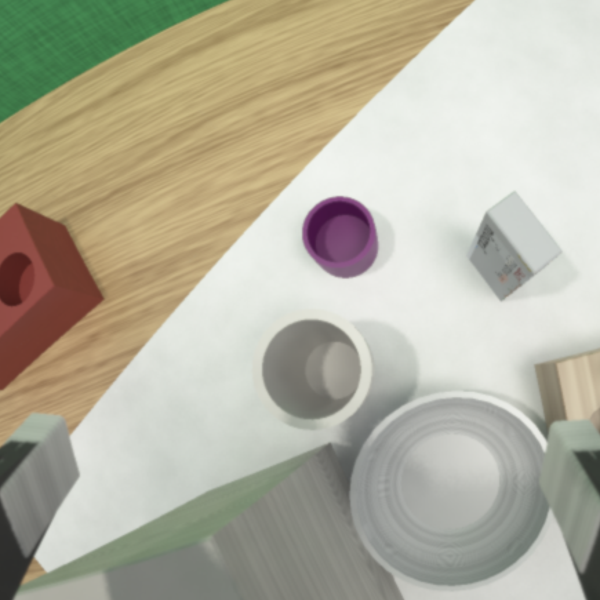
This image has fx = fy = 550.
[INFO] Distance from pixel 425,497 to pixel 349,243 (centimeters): 14.4
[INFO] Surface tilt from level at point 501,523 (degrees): 46
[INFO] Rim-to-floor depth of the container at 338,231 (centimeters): 2.5
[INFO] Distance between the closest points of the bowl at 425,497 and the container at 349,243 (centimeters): 7.3
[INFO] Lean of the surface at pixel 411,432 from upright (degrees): 43
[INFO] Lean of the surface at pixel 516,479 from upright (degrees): 45
